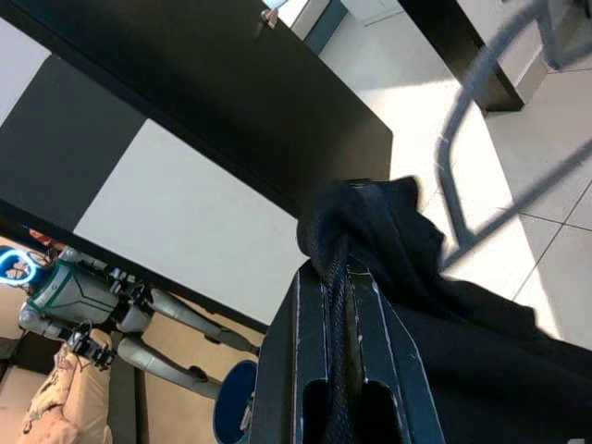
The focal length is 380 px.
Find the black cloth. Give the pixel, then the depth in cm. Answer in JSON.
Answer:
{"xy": [371, 240], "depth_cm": 10.4}

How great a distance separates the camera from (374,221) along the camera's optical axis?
104 millimetres

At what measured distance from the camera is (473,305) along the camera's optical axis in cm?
12.6

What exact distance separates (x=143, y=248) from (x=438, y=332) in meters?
0.95

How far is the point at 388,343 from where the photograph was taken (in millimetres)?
72

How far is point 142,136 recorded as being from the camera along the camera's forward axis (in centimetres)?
93.1

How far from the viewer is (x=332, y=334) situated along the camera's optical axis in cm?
7.6

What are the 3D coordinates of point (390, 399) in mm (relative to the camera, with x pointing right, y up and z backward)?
(17, -30, -63)

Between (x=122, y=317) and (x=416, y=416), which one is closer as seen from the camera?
(x=416, y=416)

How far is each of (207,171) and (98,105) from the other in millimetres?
294

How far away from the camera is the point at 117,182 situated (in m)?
0.92

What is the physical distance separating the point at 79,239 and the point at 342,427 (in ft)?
3.26

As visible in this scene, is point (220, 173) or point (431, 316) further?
point (220, 173)

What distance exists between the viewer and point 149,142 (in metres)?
0.94

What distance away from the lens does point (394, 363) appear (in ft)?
0.22

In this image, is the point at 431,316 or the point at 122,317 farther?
the point at 122,317

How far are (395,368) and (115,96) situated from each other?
999mm

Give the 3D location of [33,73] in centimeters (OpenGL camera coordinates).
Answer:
(-56.2, 32.6, -82.9)
